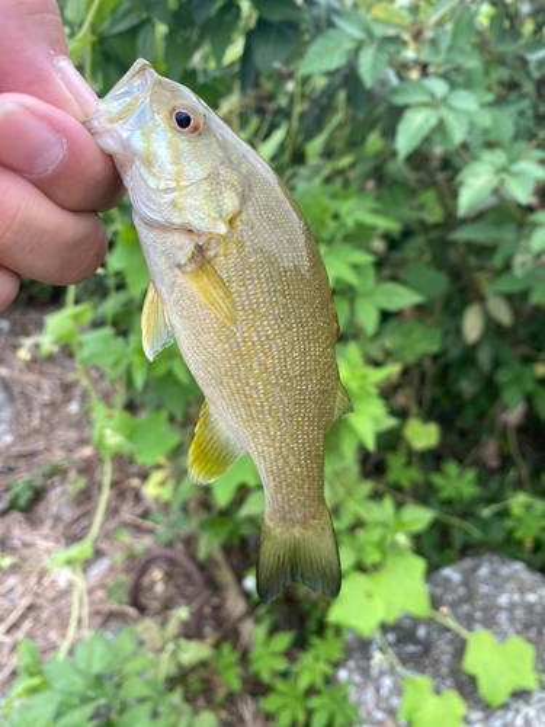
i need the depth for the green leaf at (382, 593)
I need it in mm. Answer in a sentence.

The green leaf at (382, 593) sits 324 millimetres from the camera.

